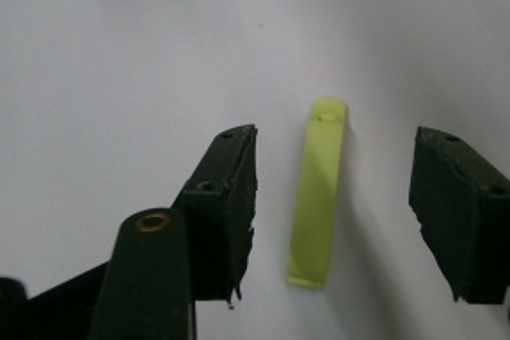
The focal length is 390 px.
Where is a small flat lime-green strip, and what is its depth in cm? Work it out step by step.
Pixel: (318, 196)
Edges: (305, 286), (330, 99)
Size in the image = √((330 - 305)² + (286 - 99)²) = 189 px
Real size ≈ 6.7 cm
Distance from the camera = focal length × real size / size in the image = 390 × 6.7 / 189 = 13.8 cm
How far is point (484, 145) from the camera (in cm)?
14.2
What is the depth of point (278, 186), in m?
0.143
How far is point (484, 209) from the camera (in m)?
0.068
